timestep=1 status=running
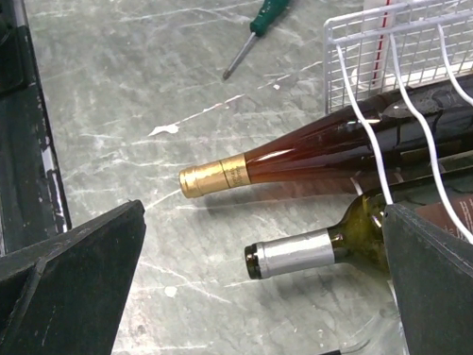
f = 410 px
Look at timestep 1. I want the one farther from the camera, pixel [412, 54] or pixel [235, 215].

Pixel [235, 215]

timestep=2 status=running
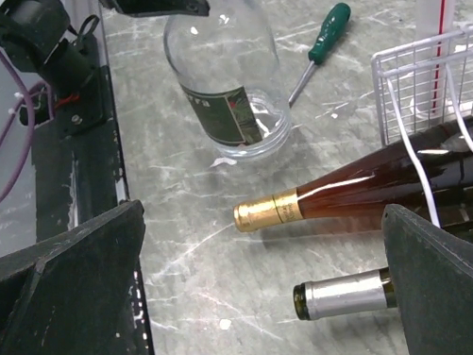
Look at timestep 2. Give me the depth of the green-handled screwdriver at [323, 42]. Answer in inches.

19 in

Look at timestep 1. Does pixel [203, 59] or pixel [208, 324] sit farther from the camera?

Pixel [203, 59]

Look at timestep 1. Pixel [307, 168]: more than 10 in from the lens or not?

Yes

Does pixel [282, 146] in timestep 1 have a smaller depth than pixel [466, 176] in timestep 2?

No

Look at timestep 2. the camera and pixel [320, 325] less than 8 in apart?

No

